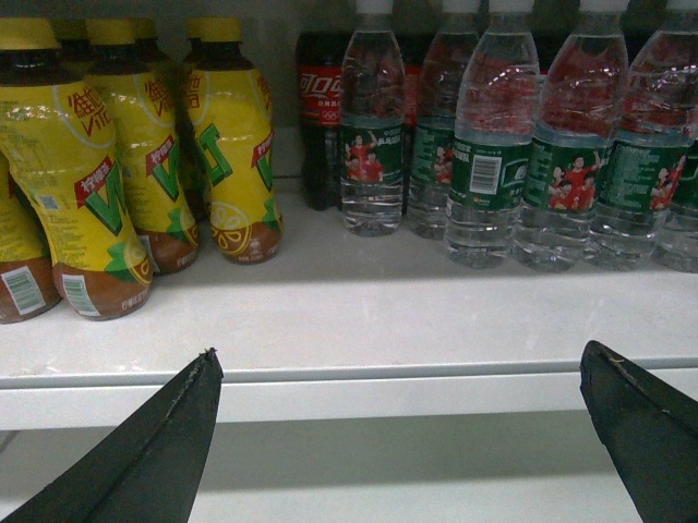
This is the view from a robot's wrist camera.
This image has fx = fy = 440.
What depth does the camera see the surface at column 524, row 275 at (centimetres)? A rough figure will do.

Approximately 40 cm

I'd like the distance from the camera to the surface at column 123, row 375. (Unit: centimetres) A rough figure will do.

Approximately 29 cm

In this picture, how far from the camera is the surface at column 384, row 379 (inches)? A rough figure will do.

Approximately 12 in

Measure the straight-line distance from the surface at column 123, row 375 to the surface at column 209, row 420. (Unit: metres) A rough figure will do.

Approximately 0.23 m

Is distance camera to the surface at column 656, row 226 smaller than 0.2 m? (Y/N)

N

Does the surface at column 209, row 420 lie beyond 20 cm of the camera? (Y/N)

N

